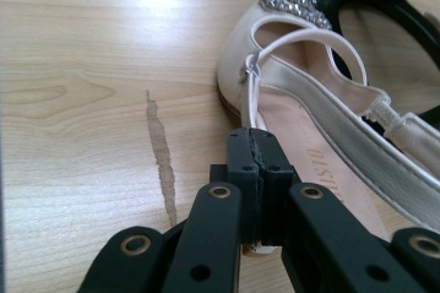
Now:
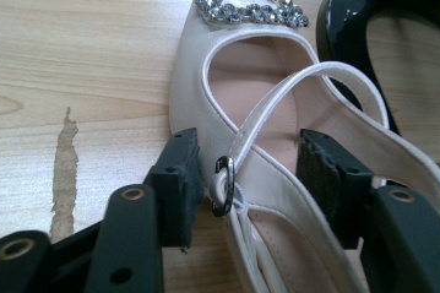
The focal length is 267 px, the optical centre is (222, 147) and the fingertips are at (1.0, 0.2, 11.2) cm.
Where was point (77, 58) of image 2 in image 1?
[143, 53]
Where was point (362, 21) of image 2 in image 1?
[334, 13]
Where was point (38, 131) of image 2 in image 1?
[131, 109]
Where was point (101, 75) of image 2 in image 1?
[163, 65]
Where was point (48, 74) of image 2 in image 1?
[126, 67]
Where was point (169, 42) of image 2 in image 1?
[209, 38]
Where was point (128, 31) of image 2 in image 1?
[173, 31]
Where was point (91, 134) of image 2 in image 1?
[167, 109]
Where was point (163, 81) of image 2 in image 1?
[209, 68]
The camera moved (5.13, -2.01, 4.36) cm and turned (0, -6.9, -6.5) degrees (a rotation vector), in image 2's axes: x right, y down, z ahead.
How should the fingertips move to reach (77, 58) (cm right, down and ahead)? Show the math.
Same point in image 1: (143, 53)
Lens distortion: small
Corrected for the turn = (143, 53) rotated by (0, 6.9, 6.5) degrees = (188, 49)
Disparity in x = 188 - 77 = 111 px
Pixels from centre = 188 - 222 = -34 px
Depth = (focal length * move right - pixels from centre * move ahead) / disparity = (267 * 5.13 - (-34) * 4.36) / 111 = (1369.71 - (-148.24)) / 111 = 1517.95 / 111 = 13.7 cm
Right of the camera = (x - centre x) * depth / focal length = (77 - 222) * 13.7 / 267 = -7.4 cm
Down from the camera = (y - centre y) * depth / focal length = (58 - 147) * 13.7 / 267 = -4.6 cm
From the fingertips = (right, down, depth) - fingertips = (-7.4, -4.6, 13.7) - (1.0, 0.2, 11.2) = (-8.4, -4.8, 2.5) cm
Is that point where the fingertips would close? no
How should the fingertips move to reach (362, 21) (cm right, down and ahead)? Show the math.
Same point in image 1: (334, 13)
Lens distortion: small
Corrected for the turn = (334, 13) rotated by (0, 6.9, 6.5) degrees = (390, 21)
Disparity in x = 390 - 362 = 28 px
Pixels from centre = 390 - 222 = 168 px
Depth = (focal length * move right - pixels from centre * move ahead) / disparity = (267 * 5.13 - 168 * 4.36) / 28 = (1369.71 - 732.48) / 28 = 637.23 / 28 = 22.8 cm
Right of the camera ≈ 12.1 cm
Down from the camera ≈ -10.9 cm
From the fingertips = (right, down, depth) - fingertips = (12.1, -10.9, 22.8) - (1.0, 0.2, 11.2) = (11.1, -11.1, 11.6) cm
Is that point where the fingertips would close? no
